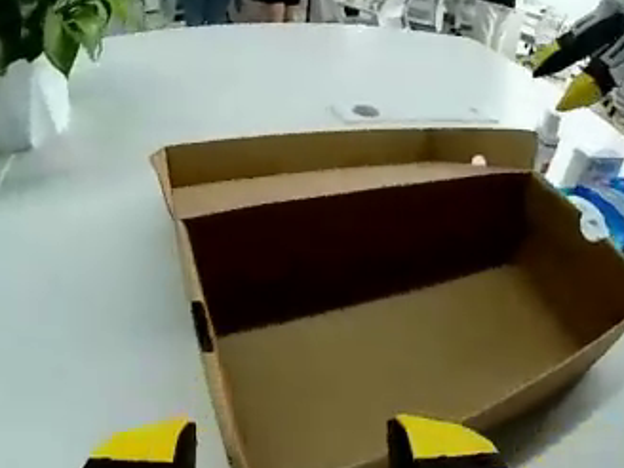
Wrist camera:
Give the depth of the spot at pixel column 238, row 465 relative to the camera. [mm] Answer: 127mm
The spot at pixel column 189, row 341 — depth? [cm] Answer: 25.8cm
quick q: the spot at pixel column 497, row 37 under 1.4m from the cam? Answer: no
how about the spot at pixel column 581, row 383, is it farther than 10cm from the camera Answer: yes
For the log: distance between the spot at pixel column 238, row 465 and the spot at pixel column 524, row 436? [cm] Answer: 20.4cm
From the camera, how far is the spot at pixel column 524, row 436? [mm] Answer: 222mm
